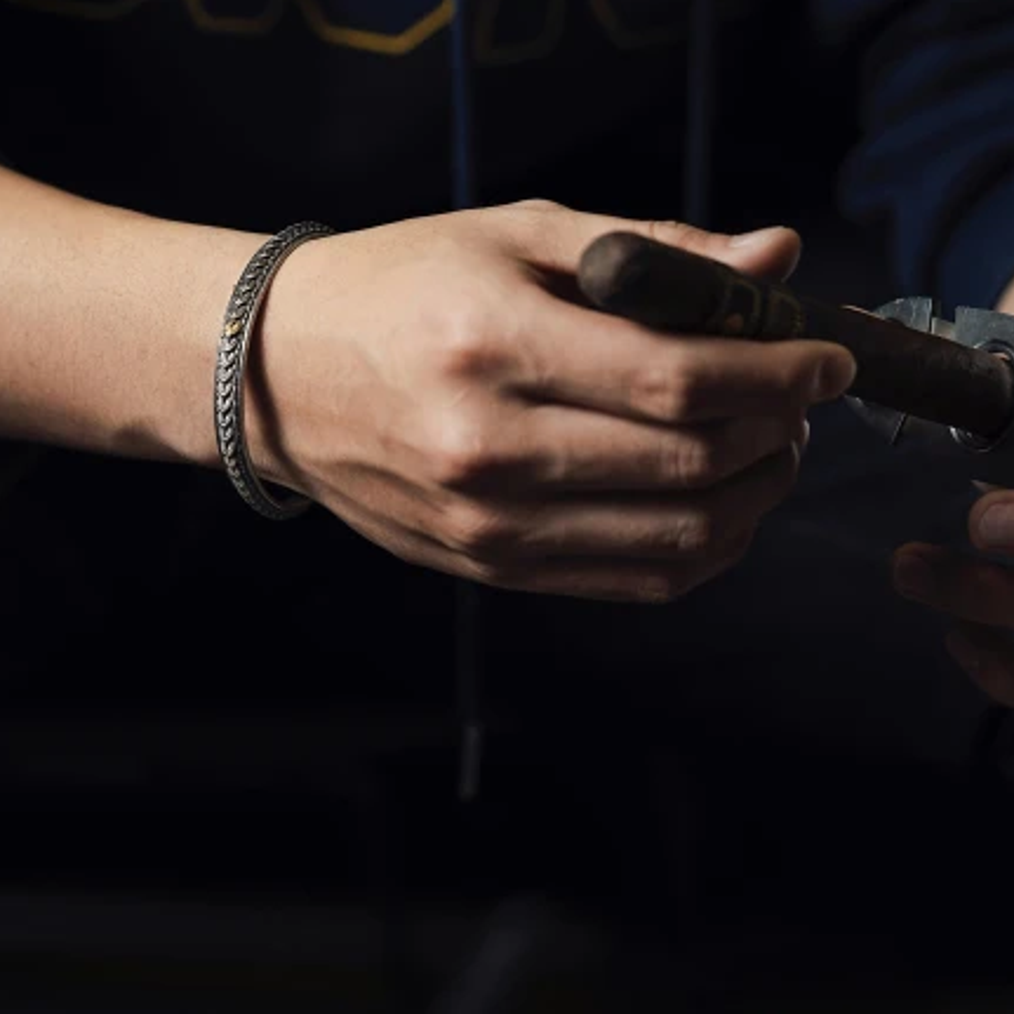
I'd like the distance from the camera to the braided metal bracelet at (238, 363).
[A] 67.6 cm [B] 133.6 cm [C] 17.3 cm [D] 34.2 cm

[A]

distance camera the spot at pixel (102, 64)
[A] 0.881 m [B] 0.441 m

[A]

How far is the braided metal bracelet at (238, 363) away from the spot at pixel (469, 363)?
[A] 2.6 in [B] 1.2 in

[A]

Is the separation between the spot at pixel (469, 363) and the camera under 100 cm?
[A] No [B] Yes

[B]

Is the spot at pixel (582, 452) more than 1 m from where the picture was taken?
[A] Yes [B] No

[B]

